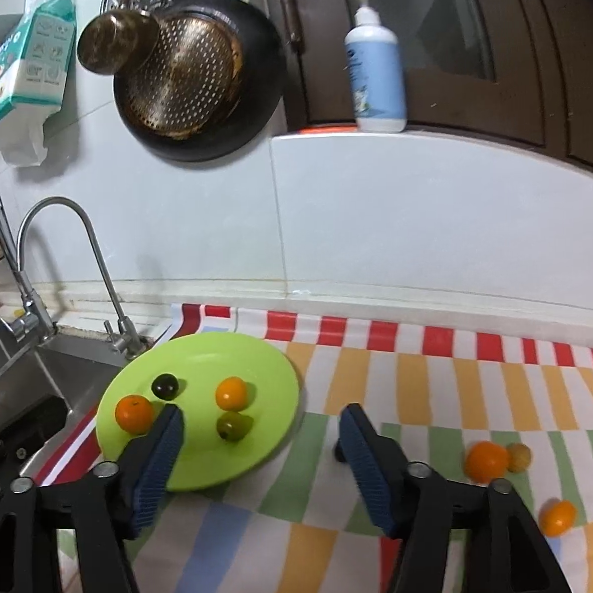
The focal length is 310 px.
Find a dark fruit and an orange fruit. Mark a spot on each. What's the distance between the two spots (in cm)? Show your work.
Dark fruit: at (233, 425), depth ≈ 26.4 cm
Orange fruit: at (133, 409), depth ≈ 27.8 cm
Gap across the image ≈ 10.2 cm
Depth gap = 27.8 − 26.4 = 1.4 cm
Total distance = √(gap across the image² + depth gap²) = √(10.2² + 1.4²) = 10.3 cm
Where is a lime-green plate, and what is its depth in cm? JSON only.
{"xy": [200, 360], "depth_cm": 37.6}
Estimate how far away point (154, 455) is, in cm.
8.4
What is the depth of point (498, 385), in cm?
27.4
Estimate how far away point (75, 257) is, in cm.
51.6
